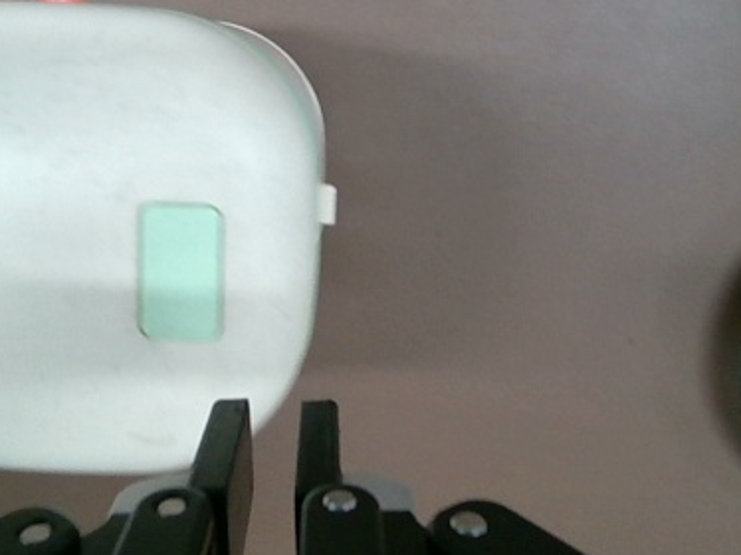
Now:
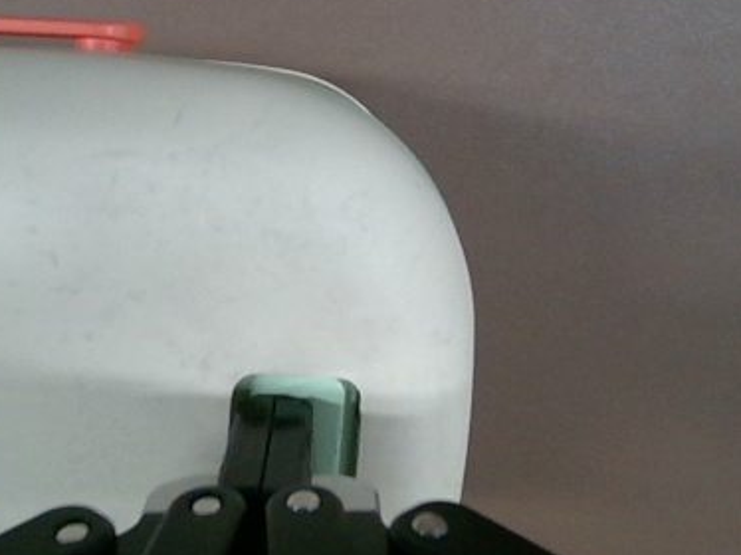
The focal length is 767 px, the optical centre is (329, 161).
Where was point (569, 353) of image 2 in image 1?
[466, 248]
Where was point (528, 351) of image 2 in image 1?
[432, 247]
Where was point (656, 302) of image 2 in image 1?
[535, 203]
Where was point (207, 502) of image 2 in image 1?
on the gripper
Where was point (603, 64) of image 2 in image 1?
[481, 10]
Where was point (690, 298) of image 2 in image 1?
[563, 199]
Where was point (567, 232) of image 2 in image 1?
[459, 148]
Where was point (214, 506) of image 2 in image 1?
on the gripper
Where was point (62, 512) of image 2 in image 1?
on the gripper
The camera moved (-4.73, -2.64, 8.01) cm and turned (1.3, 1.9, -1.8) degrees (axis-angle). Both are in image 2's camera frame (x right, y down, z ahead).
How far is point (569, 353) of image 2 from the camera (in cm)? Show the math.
Match in image 1: (466, 248)
Lens distortion: small
With the camera's turn undone = (466, 248) rotated by (-1.3, -1.9, 1.8) degrees = (437, 269)
Parallax in x = 437 − 569 = -132 px
Pixels from centre = 437 − 329 = 108 px
Depth = (focal length × move right − pixels from centre × move ahead) / parallax = (767 × (-4.73) − 108 × 8.01) / (-132) = (-3627.91 − 865.08) / (-132) = -4492.99 / (-132) = 34.0 cm
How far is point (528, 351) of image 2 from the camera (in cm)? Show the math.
Match in image 1: (432, 247)
Lens distortion: small
With the camera's turn undone = (432, 247) rotated by (-1.3, -1.9, 1.8) degrees = (403, 267)
Parallax in x = 403 − 528 = -125 px
Pixels from centre = 403 − 329 = 74 px
Depth = (focal length × move right − pixels from centre × move ahead) / parallax = (767 × (-4.73) − 74 × 8.01) / (-125) = (-3627.91 − 592.74) / (-125) = -4220.65 / (-125) = 33.8 cm
